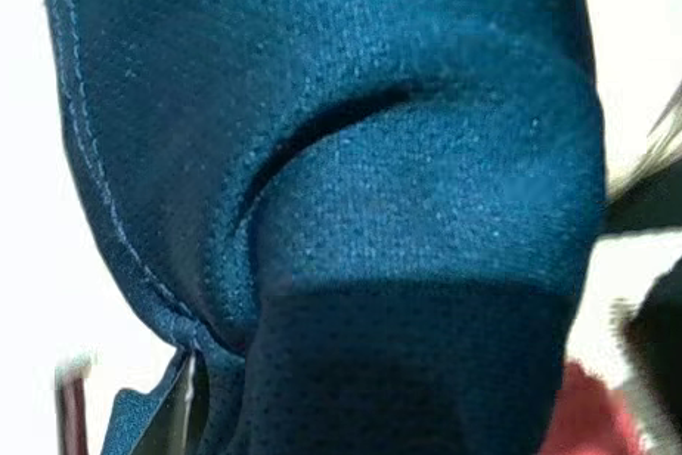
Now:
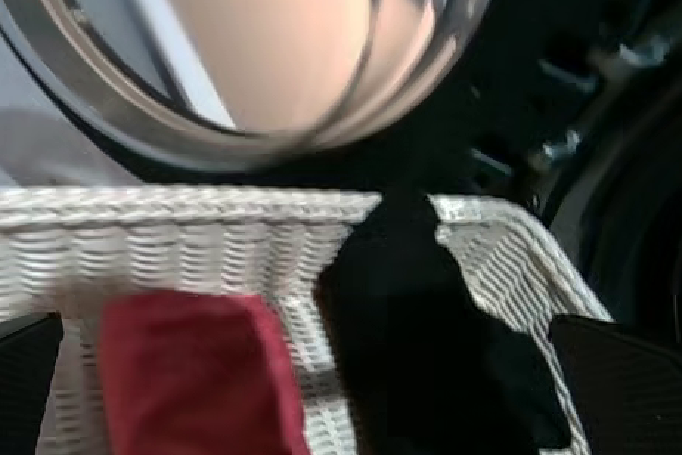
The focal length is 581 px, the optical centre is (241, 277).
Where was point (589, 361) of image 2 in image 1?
on the gripper
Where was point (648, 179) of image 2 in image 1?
out of view
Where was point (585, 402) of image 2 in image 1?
on the gripper
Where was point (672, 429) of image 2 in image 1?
on the gripper
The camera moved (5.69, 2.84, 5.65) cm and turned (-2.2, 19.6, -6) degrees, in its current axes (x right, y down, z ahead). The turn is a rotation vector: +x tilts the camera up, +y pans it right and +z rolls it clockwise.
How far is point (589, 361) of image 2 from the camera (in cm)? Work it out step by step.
Match in image 1: it moves with the camera, so can't triangulate
Depth by eye ≈ 10.1 cm
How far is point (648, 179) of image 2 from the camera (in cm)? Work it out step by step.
Match in image 1: out of view, so can't triangulate
Depth by eye ≈ 30.0 cm
